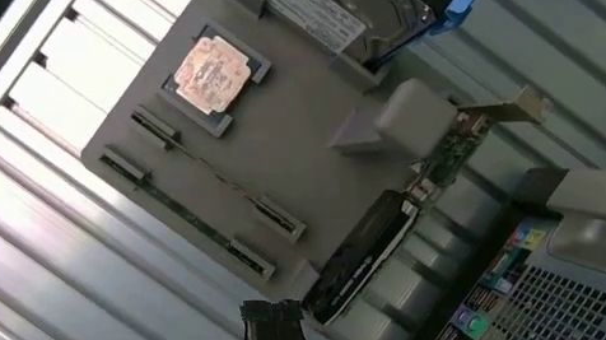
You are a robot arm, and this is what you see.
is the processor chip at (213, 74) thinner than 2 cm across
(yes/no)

No

